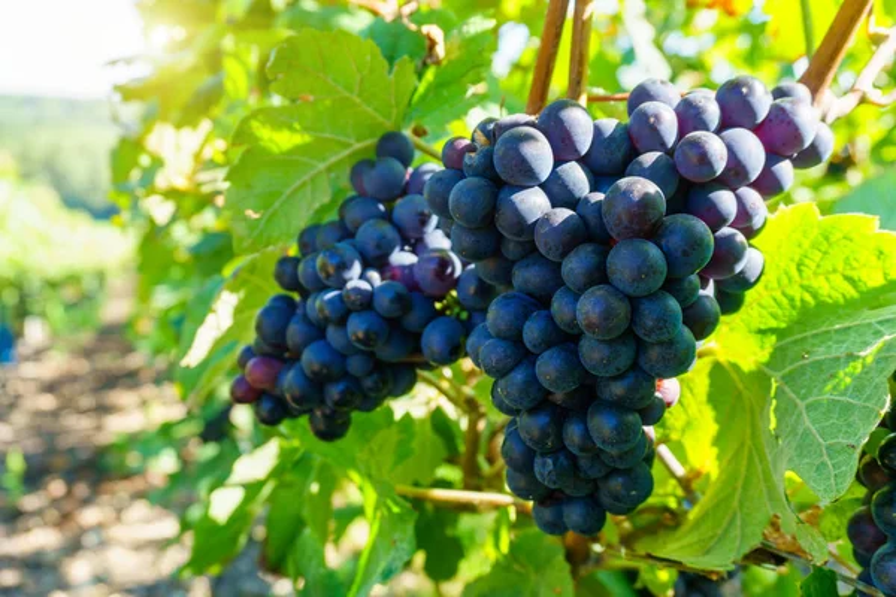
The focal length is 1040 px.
Question: Estimate the grape bunch seen at (613,270)'s real width, not how big it looks in the image. Answer in centimetres. No need to be exact.
Answer: 9 cm.

Question: Order the small grape bunch seen at (360,303) and the grape bunch seen at (613,270) by distance to the camera: which is closest?
Answer: The grape bunch.

Question: How wide do my fingers need to spread to hold the small grape bunch seen at (360,303)? Answer in centimetres. No need to be exact.
Answer: 7 cm.

Question: Planning a pinch grasp: is the dark blue grape seen at (684,244) narrower than the 4 cm finger gap? (Y/N)
Answer: Y.

Question: Which one is closer up, the vine stem seen at (463,497) or the dark blue grape seen at (684,244)?
Answer: The dark blue grape.

Question: Could you tell me how far apart the small grape bunch seen at (360,303) and the dark blue grape seen at (684,244) really are? Answer in centimetres. No need to be exact.
Answer: 11 cm.

Question: The vine stem seen at (463,497) from the green grape leaf seen at (311,132), distance? Answer in centimetres. No need to be exact.
Answer: 15 cm.

